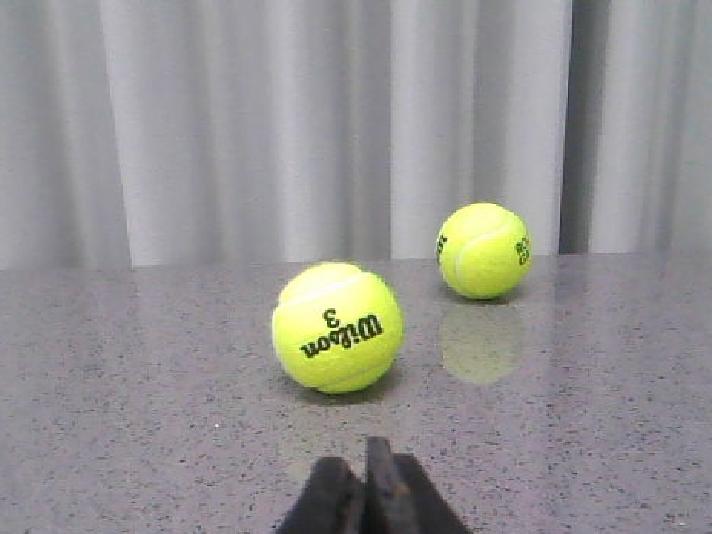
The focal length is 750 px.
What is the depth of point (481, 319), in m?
0.506
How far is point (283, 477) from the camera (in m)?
0.319
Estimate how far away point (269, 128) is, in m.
0.633
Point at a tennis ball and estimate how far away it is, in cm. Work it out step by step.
Position in the image: (338, 326)
Edge pixels: (272, 328), (402, 328)
Apparent size = 402 − 272 = 130 px
Real size ≈ 6.6 cm
Distance = focal length × real size ÷ apparent size = 750 × 6.6 ÷ 130 = 38.1 cm
